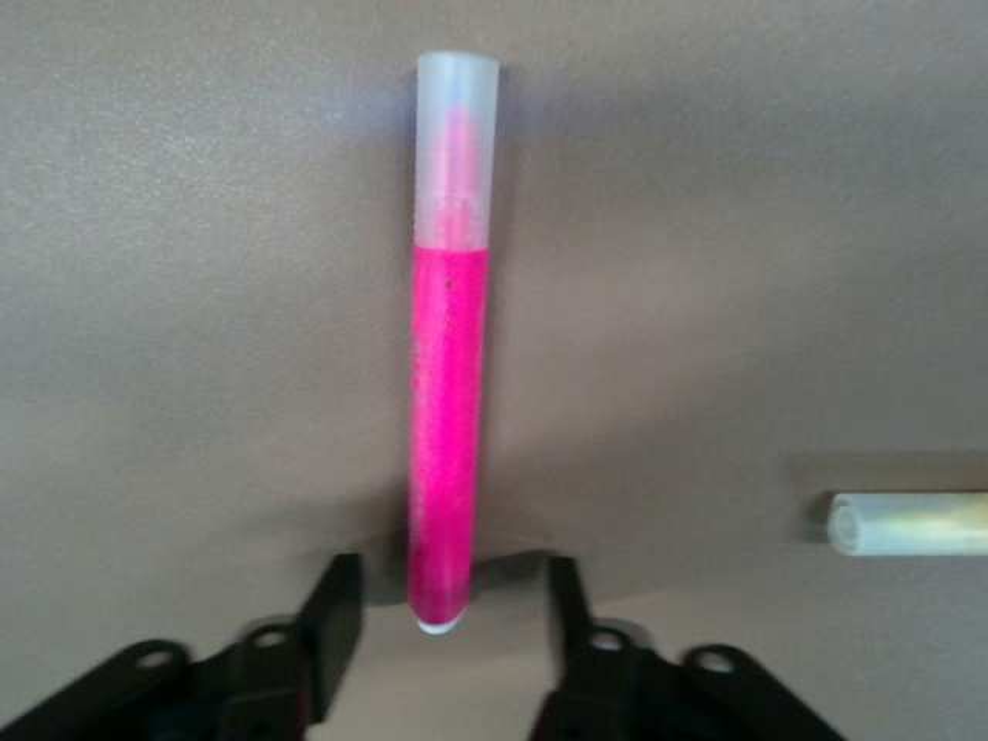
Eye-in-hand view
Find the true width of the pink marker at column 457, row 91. roughly 1.5 centimetres
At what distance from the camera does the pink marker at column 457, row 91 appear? roughly 10.9 centimetres
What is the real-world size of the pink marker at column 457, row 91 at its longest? roughly 13.1 centimetres
